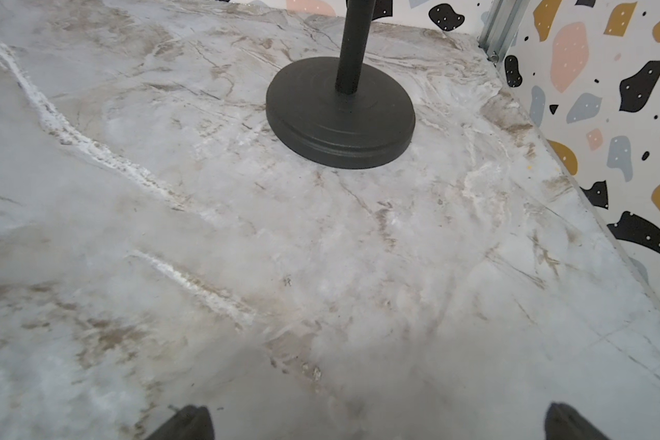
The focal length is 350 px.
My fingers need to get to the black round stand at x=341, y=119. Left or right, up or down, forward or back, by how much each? 0.027 m to the left, 0.040 m up and 0.181 m forward in the gripper frame.
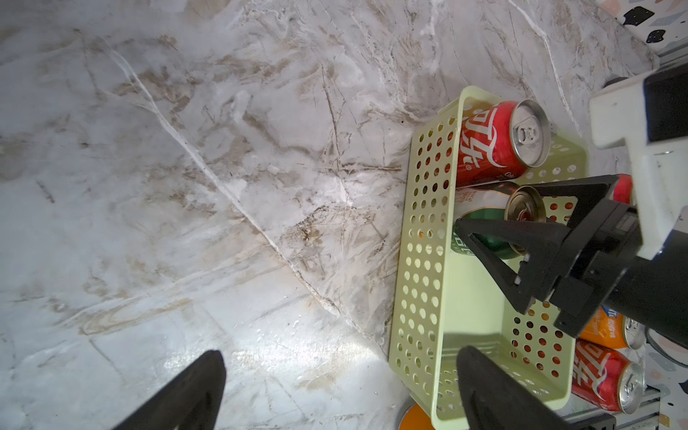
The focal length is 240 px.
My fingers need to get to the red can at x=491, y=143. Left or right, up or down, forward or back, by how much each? 0.126 m to the right, 0.053 m up and 0.145 m forward in the gripper frame.
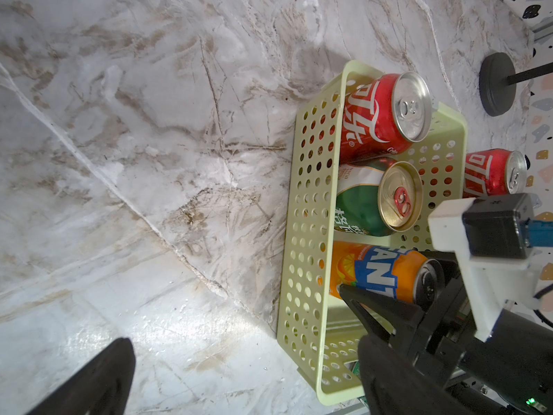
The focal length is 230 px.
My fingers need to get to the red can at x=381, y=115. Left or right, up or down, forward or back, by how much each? 0.109 m to the right, 0.071 m up and 0.140 m forward in the gripper frame.
